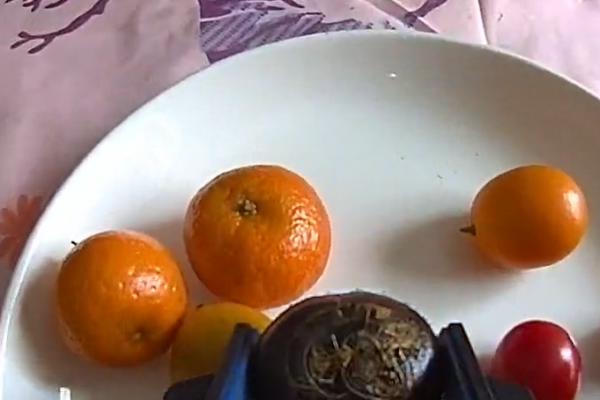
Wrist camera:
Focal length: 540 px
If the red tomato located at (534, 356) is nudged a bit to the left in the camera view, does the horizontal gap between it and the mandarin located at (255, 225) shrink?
yes
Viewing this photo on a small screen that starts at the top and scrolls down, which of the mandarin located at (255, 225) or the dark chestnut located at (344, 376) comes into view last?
the dark chestnut
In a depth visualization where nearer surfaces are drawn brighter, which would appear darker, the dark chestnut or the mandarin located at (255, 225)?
the mandarin
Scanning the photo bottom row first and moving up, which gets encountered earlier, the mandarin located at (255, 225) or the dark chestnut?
the dark chestnut
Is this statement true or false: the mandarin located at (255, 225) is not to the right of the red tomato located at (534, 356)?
true
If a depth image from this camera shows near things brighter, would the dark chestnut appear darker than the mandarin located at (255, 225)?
no
